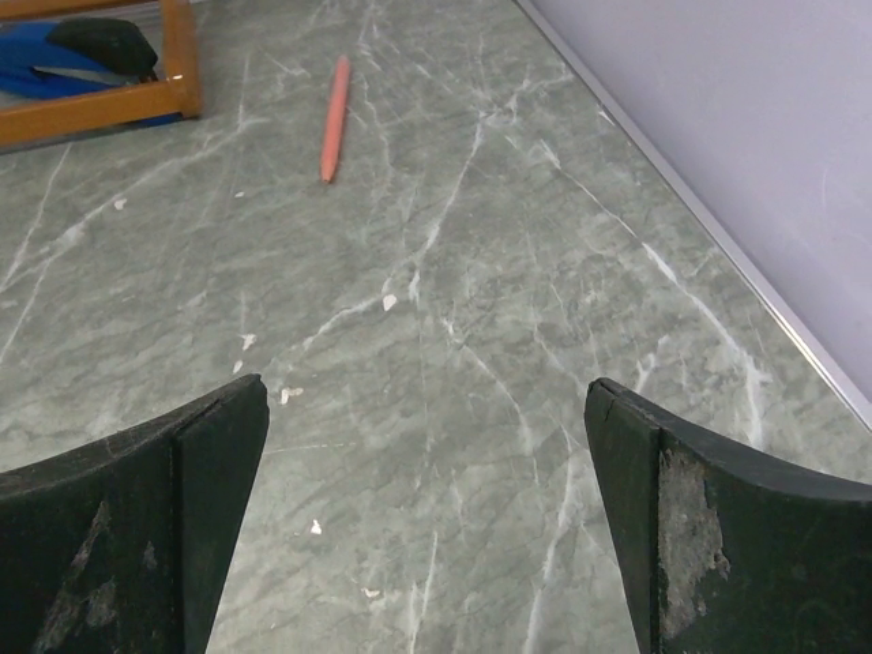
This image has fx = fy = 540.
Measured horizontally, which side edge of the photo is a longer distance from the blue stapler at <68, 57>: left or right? right
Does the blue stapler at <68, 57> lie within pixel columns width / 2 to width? no
